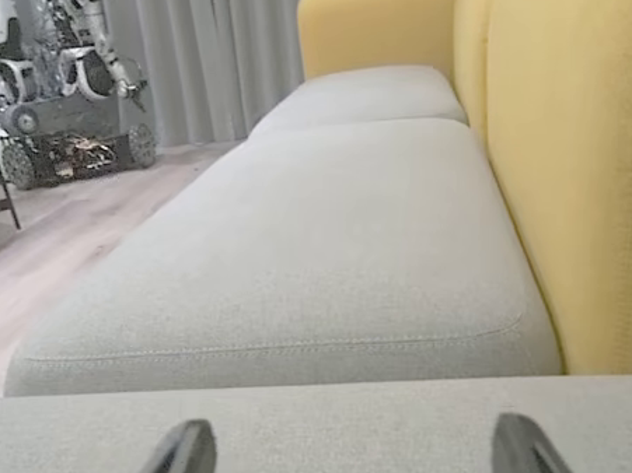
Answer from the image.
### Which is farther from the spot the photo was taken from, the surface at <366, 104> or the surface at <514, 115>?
surface at <366, 104>

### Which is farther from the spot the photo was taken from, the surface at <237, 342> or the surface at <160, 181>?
surface at <160, 181>

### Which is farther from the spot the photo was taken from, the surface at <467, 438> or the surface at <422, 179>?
surface at <422, 179>

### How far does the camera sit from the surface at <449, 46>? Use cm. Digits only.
282.4

